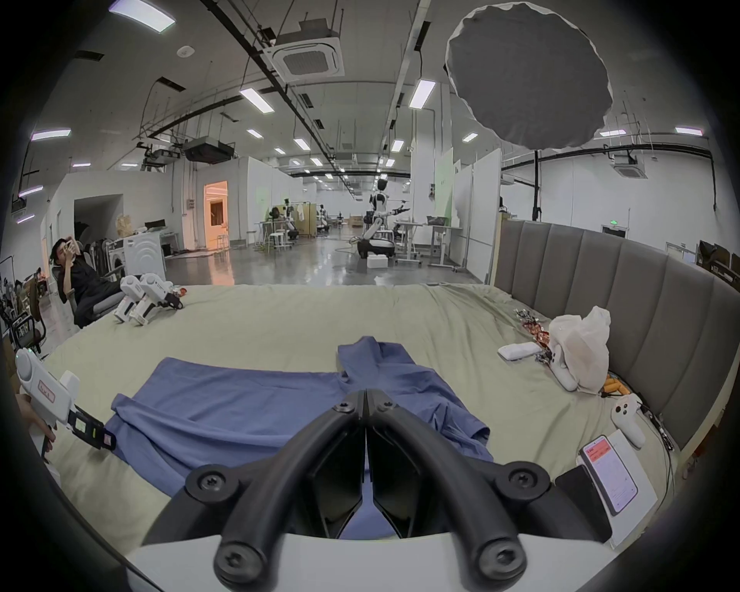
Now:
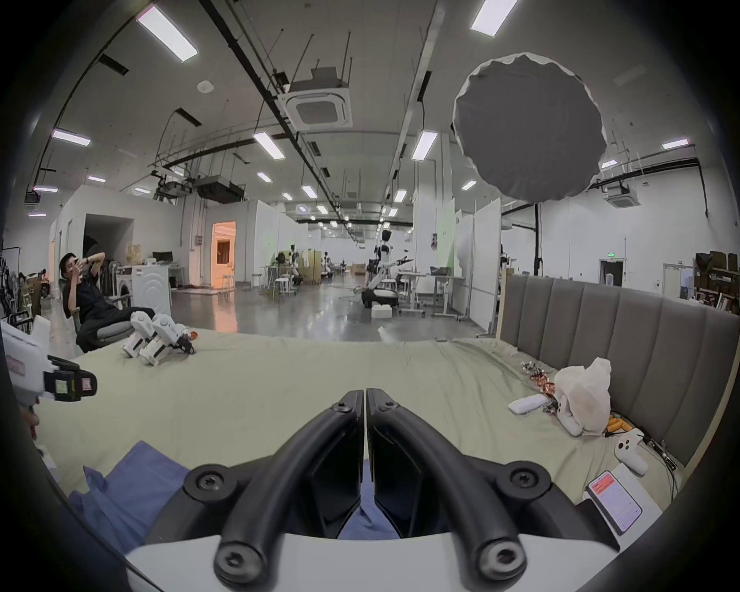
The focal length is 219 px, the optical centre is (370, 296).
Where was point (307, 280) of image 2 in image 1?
[303, 234]
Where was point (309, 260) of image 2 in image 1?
[304, 213]
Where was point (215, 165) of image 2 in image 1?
[202, 126]
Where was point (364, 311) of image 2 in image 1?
[360, 262]
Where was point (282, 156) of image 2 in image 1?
[272, 110]
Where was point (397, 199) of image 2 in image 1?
[394, 149]
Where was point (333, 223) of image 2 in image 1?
[328, 176]
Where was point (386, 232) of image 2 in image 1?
[382, 182]
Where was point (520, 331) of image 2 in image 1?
[514, 277]
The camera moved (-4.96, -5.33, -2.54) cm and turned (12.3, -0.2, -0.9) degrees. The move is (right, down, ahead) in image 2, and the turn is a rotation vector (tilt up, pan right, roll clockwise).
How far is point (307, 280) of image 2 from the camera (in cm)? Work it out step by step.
Match in image 1: (303, 234)
Lens distortion: small
Without the rotation = (303, 234) rotated by (-12.3, 0.2, 0.9) degrees = (307, 282)
Shift in y = 282 - 280 = 2 px, too small to triangulate
Depth ~ 691.4 cm
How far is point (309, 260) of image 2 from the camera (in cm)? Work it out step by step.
Match in image 1: (304, 213)
Lens distortion: small
Without the rotation = (304, 213) rotated by (-12.3, 0.2, 0.9) degrees = (309, 263)
Shift in y = 263 - 260 = 3 px, too small to triangulate
Depth ~ 688.1 cm
